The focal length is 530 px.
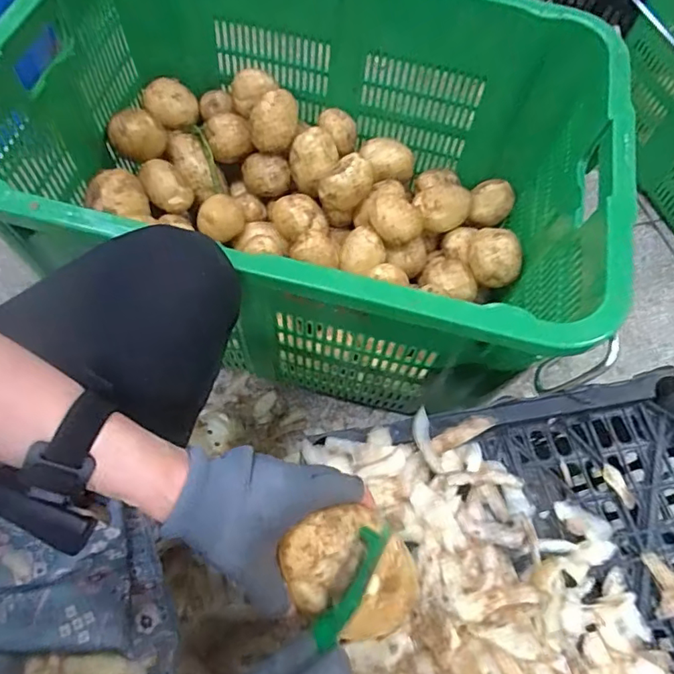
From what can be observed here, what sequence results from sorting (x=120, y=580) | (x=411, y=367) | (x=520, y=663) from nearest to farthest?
(x=520, y=663) < (x=120, y=580) < (x=411, y=367)

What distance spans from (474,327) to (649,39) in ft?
2.692

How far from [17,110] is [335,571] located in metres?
0.609

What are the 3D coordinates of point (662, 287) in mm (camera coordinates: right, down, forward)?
(562, -86, 923)

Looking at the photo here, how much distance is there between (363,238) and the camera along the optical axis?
0.771 meters

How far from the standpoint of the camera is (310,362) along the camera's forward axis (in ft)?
2.139

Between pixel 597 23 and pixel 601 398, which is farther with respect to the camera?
pixel 597 23

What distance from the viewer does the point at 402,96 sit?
811 mm

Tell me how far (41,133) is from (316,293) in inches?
17.90

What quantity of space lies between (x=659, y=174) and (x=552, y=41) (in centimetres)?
40.8

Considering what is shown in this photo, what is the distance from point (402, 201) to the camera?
76.0cm

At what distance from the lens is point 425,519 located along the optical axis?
436 mm

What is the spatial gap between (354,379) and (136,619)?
0.343 m

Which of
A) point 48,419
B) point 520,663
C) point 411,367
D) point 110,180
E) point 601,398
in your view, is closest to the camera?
point 48,419

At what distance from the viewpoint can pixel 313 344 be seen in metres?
0.601

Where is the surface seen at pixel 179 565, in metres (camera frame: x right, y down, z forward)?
(-0.195, 0.284, 0.664)

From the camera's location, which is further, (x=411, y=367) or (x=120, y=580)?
(x=411, y=367)

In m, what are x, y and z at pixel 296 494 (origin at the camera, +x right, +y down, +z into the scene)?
(-0.026, 0.102, 0.345)

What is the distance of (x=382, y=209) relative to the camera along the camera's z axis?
2.427 feet

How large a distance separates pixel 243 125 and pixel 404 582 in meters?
0.693

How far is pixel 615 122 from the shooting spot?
1.870 ft

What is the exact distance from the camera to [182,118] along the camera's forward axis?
857mm

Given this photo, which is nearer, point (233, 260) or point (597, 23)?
point (233, 260)
